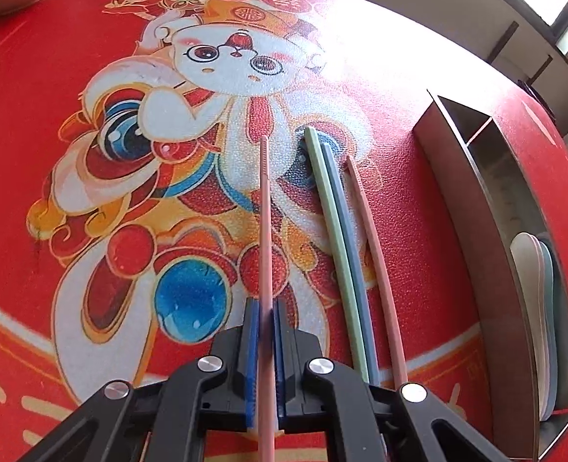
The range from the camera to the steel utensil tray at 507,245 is 14.8 centimeters.
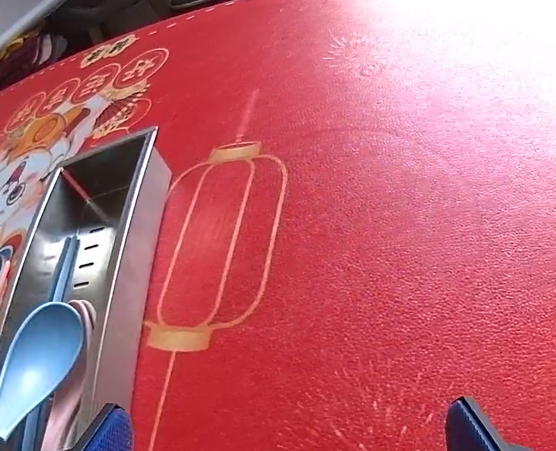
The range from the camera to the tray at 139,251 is 24.4 centimeters.
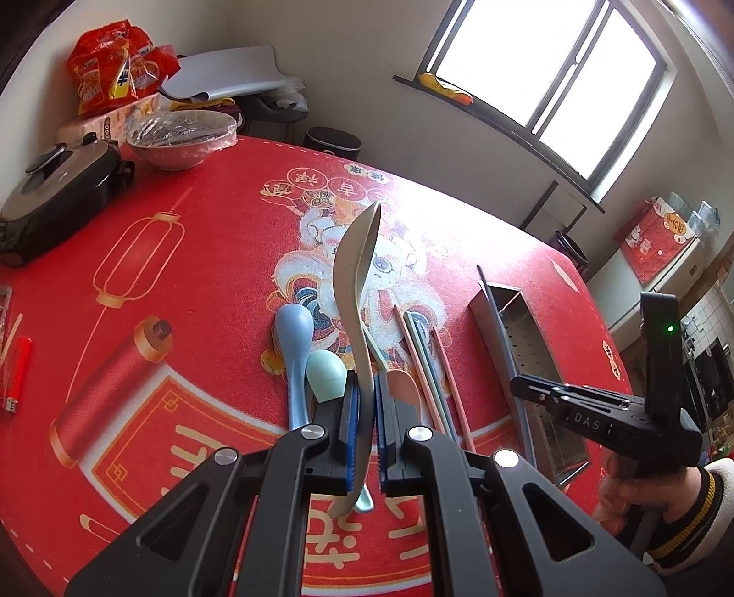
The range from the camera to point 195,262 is 26.7 centimeters.
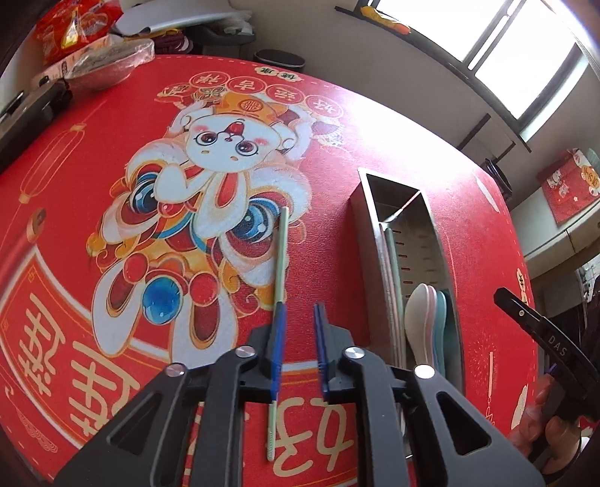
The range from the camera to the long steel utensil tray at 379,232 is 19.4 centimeters.
